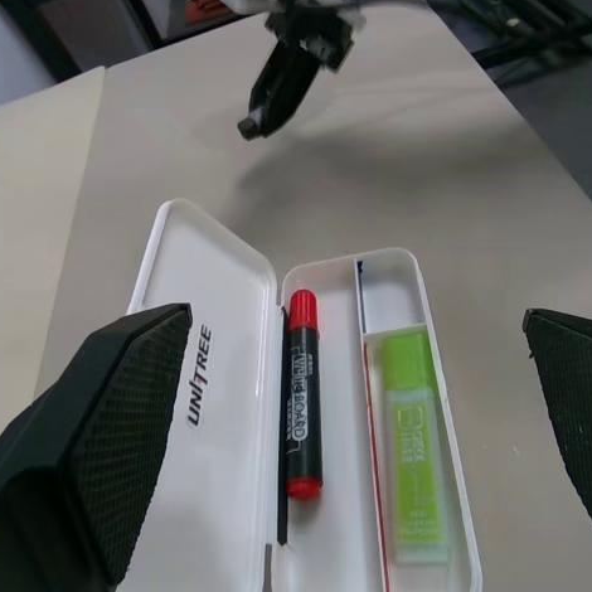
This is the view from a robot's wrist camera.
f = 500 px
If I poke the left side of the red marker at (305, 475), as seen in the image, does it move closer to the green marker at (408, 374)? yes
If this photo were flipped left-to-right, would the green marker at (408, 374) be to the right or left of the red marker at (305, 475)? left
